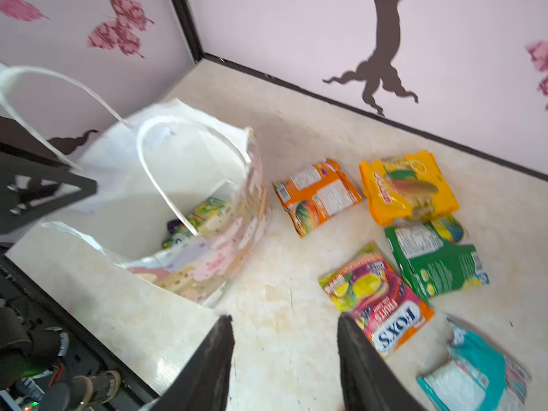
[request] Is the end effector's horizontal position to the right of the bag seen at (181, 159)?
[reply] Yes.
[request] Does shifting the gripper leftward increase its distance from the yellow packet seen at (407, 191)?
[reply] Yes.
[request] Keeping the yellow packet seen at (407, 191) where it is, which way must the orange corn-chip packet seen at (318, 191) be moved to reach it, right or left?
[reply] Right.
